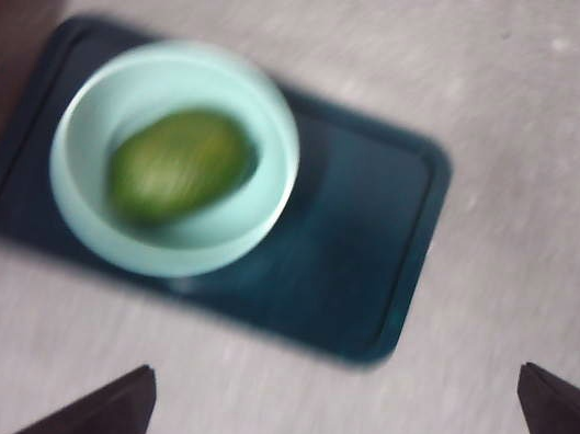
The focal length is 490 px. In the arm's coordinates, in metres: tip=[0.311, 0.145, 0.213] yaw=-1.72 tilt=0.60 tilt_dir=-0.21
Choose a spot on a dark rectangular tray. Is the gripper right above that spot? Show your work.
Dark rectangular tray: at (329, 282)
Going straight down, the gripper lands at: (322, 376)
Offset right in the image ≈ 0.003 m
Offset up in the image ≈ 0.057 m
Image right, in the arm's axes = (cos(yaw), sin(yaw)) = (cos(-1.72), sin(-1.72)) = (-0.149, -0.989)
Image up, in the arm's axes = (-sin(yaw), cos(yaw)) = (0.989, -0.149)
Move = offset right × image right + offset up × image up = 0.003 × (-0.149, -0.989) + 0.057 × (0.989, -0.149) = (0.056, -0.011) m
Target = tip + move = (0.311, 0.145) + (0.056, -0.011) = (0.367, 0.134) m
Length of the move = √(0.056² + (-0.011)²) = 0.057 m
Lined up (within 0.02 m)? 0.057 ≥ 0.02, so no
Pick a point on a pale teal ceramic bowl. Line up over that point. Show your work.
Pale teal ceramic bowl: at (154, 81)
Going straight down, the gripper lands at: (322, 376)
Offset right in the image ≈ -0.096 m
Offset up in the image ≈ 0.152 m
Image right, in the arm's axes = (cos(yaw), sin(yaw)) = (cos(-1.72), sin(-1.72)) = (-0.149, -0.989)
Image up, in the arm's axes = (-sin(yaw), cos(yaw)) = (0.989, -0.149)
Move = offset right × image right + offset up × image up = -0.096 × (-0.149, -0.989) + 0.152 × (0.989, -0.149) = (0.165, 0.072) m
Target = tip + move = (0.311, 0.145) + (0.165, 0.072) = (0.476, 0.217) m
Length of the move = √(0.165² + 0.072²) = 0.180 m
Already lined up (within 0.02 m)? 0.180 ≥ 0.02, so no
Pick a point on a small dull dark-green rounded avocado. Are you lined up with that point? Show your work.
Small dull dark-green rounded avocado: at (190, 158)
Going straight down, the gripper lands at: (322, 376)
Offset right in the image ≈ -0.074 m
Offset up in the image ≈ 0.111 m
Image right, in the arm's axes = (cos(yaw), sin(yaw)) = (cos(-1.72), sin(-1.72)) = (-0.149, -0.989)
Image up, in the arm's axes = (-sin(yaw), cos(yaw)) = (0.989, -0.149)
Move = offset right × image right + offset up × image up = -0.074 × (-0.149, -0.989) + 0.111 × (0.989, -0.149) = (0.121, 0.057) m
Target = tip + move = (0.311, 0.145) + (0.121, 0.057) = (0.432, 0.202) m
Length of the move = √(0.121² + 0.057²) = 0.134 m
Lined up (within 0.02 m)? 0.134 ≥ 0.02, so no
